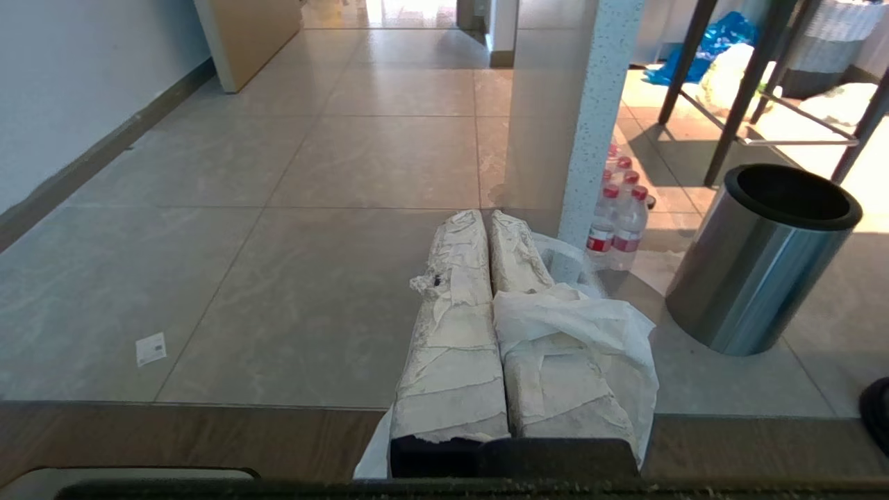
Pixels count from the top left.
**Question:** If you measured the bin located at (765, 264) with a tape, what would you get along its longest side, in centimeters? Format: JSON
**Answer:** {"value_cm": 37.6}

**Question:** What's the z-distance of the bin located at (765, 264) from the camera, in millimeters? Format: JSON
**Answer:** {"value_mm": 766}

